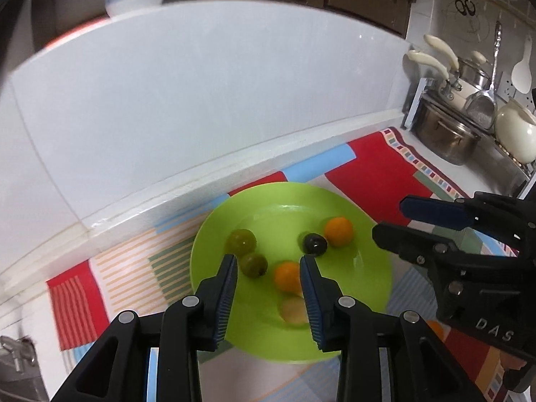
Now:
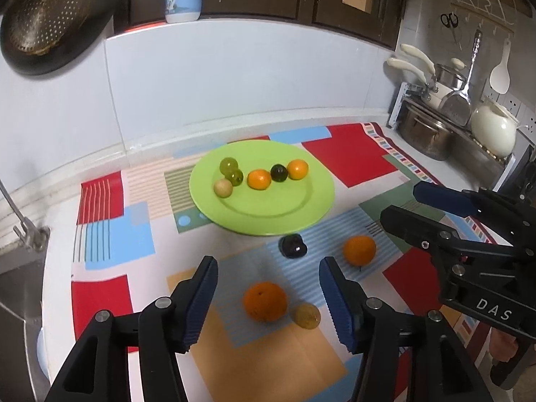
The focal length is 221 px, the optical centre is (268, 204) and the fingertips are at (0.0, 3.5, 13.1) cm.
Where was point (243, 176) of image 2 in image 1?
[266, 265]
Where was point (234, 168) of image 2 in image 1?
[252, 251]
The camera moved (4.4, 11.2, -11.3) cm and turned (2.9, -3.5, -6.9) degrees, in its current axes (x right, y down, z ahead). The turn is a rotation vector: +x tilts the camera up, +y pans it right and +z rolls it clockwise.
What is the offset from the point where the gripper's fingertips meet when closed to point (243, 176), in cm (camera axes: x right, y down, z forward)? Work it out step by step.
In image 1: (266, 265)
Lens distortion: small
With the camera's turn undone = (266, 265) rotated by (-2.9, 3.5, 6.9) degrees = (271, 277)
Disparity in y = 277 - 176 = 101 px
Pixels from centre = 277 - 204 = 73 px
Depth = (focal length × move down - pixels from centre × move ahead) / disparity = (221 × 11.2 - 73 × (-11.3)) / 101 = (2475.2 - (-824.9)) / 101 = 3300.1 / 101 = 32.7 cm
Right of the camera ≈ -3.8 cm
Down from the camera ≈ -4.3 cm
Offset = (right, down, depth) - fingertips = (-3.8, -4.3, 32.7) - (0.0, 3.5, 13.1) = (-3.8, -7.8, 19.6) cm
Is that point where the fingertips would close? no
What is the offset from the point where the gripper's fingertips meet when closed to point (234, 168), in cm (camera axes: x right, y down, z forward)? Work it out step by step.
In image 1: (252, 251)
Lens distortion: small
With the camera's turn undone = (252, 251) rotated by (-2.9, 3.5, 6.9) degrees = (259, 261)
Disparity in y = 261 - 168 = 93 px
Pixels from centre = 261 - 204 = 57 px
Depth = (focal length × move down - pixels from centre × move ahead) / disparity = (221 × 11.2 - 57 × (-11.3)) / 93 = (2475.2 - (-644.1)) / 93 = 3119.3 / 93 = 33.5 cm
Right of the camera ≈ -5.3 cm
Down from the camera ≈ -5.6 cm
Offset = (right, down, depth) - fingertips = (-5.3, -5.6, 33.5) - (0.0, 3.5, 13.1) = (-5.3, -9.1, 20.4) cm
Is that point where the fingertips would close? no
